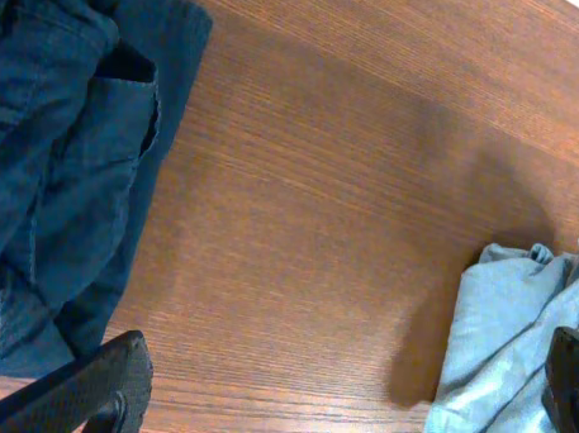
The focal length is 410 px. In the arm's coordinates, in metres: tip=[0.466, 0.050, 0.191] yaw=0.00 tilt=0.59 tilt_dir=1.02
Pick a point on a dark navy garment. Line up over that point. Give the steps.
Dark navy garment: at (74, 48)
Where the gripper would land: (254, 265)
Error right in the image: about -0.089 m
Error up in the image: about 0.104 m
Image right, in the arm's axes = (cos(yaw), sin(yaw)) = (cos(0.00), sin(0.00)) = (1.000, 0.000)
Image up, in the arm's axes = (-sin(yaw), cos(yaw)) = (0.000, 1.000)
Move = error right * image right + error up * image up = -0.089 * (1.000, 0.000) + 0.104 * (0.000, 1.000) = (-0.089, 0.104) m
New position = tip + move = (0.466, 0.050) + (-0.089, 0.104) = (0.377, 0.154) m
Distance to move = sqrt((-0.089)^2 + 0.104^2) = 0.137 m
Lined up before the move (within 0.02 m)? 0.137 >= 0.02, so no
